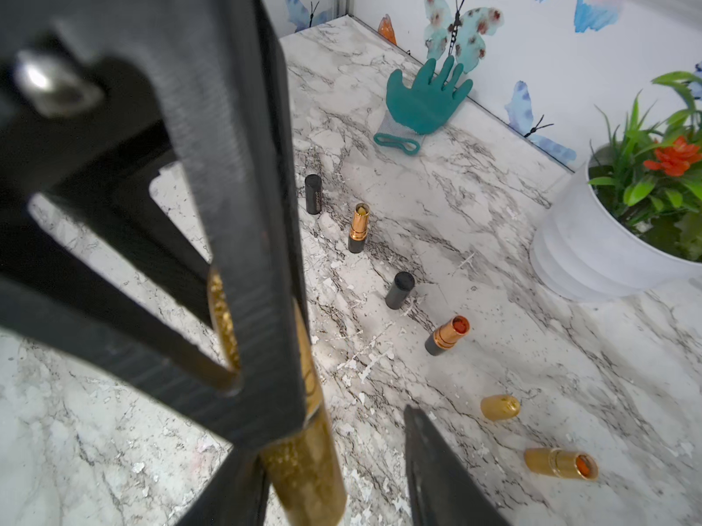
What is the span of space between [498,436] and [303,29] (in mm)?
751

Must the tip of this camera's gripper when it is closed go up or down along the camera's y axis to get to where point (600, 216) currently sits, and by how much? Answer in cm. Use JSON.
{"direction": "up", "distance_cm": 8.6}

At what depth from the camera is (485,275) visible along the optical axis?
351mm

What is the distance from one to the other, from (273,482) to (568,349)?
0.351 meters

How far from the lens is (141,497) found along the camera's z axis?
223mm

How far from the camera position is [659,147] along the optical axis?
0.754 ft

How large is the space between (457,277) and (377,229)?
0.345 ft

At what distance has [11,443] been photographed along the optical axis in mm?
228

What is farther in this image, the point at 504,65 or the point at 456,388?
the point at 504,65

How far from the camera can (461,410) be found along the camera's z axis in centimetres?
28.1

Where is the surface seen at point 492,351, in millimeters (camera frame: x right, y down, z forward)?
(142, 83, 310)

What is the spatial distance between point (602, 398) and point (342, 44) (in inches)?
24.57

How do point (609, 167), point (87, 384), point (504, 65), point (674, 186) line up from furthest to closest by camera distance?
point (504, 65), point (609, 167), point (87, 384), point (674, 186)

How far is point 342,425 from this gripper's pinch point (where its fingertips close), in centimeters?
18.8

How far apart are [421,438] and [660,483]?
0.337 m

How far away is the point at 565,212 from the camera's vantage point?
0.295 m

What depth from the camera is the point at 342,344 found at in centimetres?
29.6

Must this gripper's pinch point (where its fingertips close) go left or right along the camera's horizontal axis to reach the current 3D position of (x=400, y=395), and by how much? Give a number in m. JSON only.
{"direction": "right", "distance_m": 0.052}

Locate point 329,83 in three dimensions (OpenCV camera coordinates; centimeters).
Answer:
(-3.8, -28.3, 49.5)

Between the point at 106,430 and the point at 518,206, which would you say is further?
the point at 518,206

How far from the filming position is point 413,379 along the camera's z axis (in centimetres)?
28.8

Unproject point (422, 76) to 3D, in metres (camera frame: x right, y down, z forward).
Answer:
(0.120, -0.295, 0.508)

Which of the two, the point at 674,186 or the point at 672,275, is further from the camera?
the point at 672,275

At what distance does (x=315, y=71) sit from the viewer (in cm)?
50.8

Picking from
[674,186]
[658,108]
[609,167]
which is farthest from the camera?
[658,108]

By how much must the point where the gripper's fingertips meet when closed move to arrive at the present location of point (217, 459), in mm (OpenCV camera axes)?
(-106, 104, 145)

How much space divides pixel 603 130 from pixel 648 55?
0.085m
